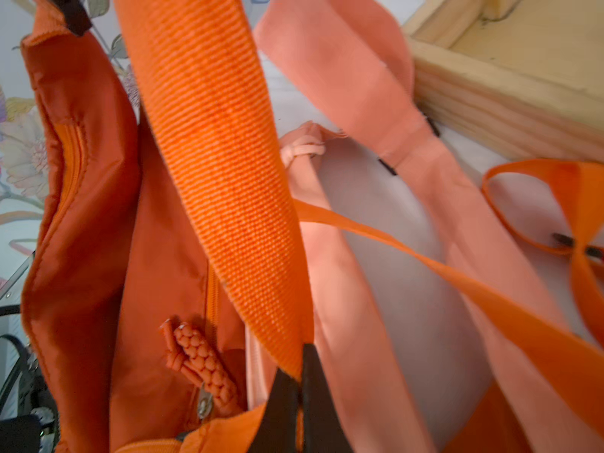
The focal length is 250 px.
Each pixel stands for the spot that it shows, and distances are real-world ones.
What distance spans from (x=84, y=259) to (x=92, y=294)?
0.087 feet

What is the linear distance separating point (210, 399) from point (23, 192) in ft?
1.555

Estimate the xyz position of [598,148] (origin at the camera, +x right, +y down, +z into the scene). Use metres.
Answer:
(0.152, -0.038, 0.131)

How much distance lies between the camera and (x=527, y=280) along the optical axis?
13.4 cm

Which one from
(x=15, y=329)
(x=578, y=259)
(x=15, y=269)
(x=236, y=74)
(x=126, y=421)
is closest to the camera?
(x=236, y=74)

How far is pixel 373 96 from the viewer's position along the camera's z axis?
0.140 metres

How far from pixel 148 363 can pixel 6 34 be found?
1.325 ft

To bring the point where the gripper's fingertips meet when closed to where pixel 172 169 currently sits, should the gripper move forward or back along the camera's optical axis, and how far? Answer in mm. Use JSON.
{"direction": "back", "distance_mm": 37}

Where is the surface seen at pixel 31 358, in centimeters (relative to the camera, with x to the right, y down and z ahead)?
(-33.5, 15.2, 31.2)

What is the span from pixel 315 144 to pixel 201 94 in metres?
0.127

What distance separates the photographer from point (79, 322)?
0.610ft

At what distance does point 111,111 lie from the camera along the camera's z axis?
0.605 feet

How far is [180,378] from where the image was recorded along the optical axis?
0.170 metres

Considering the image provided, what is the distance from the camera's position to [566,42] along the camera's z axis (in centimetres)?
18.2

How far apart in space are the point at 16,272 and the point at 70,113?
47.0cm

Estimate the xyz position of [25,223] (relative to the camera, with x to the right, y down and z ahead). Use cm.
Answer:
(-46.8, -0.4, 42.0)

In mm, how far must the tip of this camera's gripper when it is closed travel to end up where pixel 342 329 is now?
36

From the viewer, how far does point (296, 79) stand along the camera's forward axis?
0.134 meters

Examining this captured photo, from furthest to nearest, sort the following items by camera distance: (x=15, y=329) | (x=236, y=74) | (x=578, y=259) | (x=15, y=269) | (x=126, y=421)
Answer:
1. (x=15, y=269)
2. (x=15, y=329)
3. (x=126, y=421)
4. (x=578, y=259)
5. (x=236, y=74)

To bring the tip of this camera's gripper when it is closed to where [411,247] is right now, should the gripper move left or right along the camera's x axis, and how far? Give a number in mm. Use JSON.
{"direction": "right", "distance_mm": 81}

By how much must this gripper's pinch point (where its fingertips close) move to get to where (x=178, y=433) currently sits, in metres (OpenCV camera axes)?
(-0.075, 0.071, 0.062)

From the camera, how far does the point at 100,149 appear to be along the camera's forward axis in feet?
0.611

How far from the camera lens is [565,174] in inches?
5.50

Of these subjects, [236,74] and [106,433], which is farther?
[106,433]

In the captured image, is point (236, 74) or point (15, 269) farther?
point (15, 269)

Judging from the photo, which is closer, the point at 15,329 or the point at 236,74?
the point at 236,74

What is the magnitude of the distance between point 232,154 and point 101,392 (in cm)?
21.4
